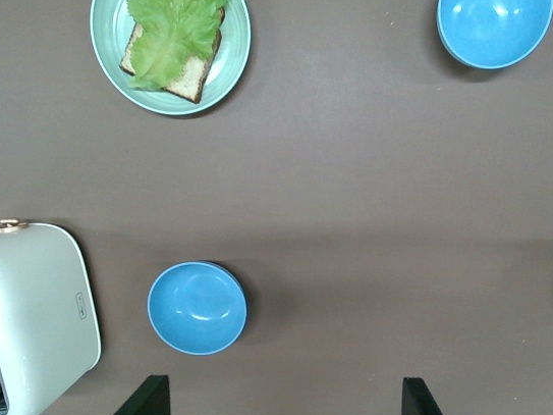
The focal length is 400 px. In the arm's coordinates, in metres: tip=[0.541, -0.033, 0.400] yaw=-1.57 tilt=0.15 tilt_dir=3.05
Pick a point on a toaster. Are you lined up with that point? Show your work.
Toaster: at (41, 328)
Where the gripper would land: (309, 213)
Error right in the image: about -0.323 m
Error up in the image: about -0.113 m
Image right, in the arm's axes = (cos(yaw), sin(yaw)) = (cos(-1.57), sin(-1.57)) = (0.001, -1.000)
Image up, in the arm's axes = (-sin(yaw), cos(yaw)) = (1.000, 0.001)
Move = error right * image right + error up * image up = -0.323 * (0.001, -1.000) + (-0.113) * (1.000, 0.001) = (-0.113, 0.323) m
Goal = tip + move = (0.541, -0.033) + (-0.113, 0.323) = (0.428, 0.290) m
Length of the move = sqrt((-0.113)^2 + 0.323^2) = 0.342 m
Lined up (within 0.02 m)? 0.342 >= 0.02, so no
